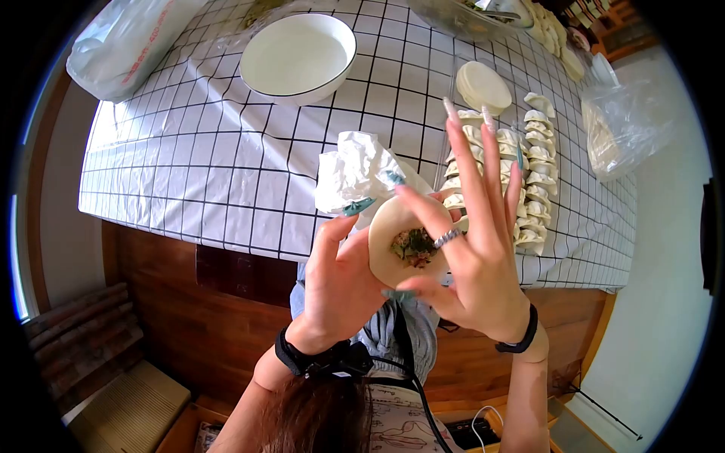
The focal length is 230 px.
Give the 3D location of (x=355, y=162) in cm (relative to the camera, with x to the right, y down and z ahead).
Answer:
(-0.9, -7.7, 23.5)

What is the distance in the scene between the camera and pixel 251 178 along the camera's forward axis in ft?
0.825

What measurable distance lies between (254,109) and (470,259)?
0.963 ft

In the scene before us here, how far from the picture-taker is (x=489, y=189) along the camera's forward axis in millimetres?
134

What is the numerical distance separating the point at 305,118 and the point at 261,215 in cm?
12.9

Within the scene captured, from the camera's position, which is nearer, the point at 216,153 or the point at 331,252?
the point at 331,252

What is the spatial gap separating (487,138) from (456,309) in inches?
4.59

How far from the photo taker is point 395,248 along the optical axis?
0.180 m

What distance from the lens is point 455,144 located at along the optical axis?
0.126 metres

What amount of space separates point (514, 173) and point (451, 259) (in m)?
0.076

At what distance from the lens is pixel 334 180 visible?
0.231m

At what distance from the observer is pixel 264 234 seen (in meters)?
0.260

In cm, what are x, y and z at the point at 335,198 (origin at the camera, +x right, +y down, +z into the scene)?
(-2.9, -3.8, 22.8)

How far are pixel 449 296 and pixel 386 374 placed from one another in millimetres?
262

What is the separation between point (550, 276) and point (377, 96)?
397 millimetres

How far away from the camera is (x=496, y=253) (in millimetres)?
131

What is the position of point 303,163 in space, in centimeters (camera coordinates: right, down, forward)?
(-7.1, -8.4, 25.4)

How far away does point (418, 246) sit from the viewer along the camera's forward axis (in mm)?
179

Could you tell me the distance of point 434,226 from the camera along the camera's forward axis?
147mm
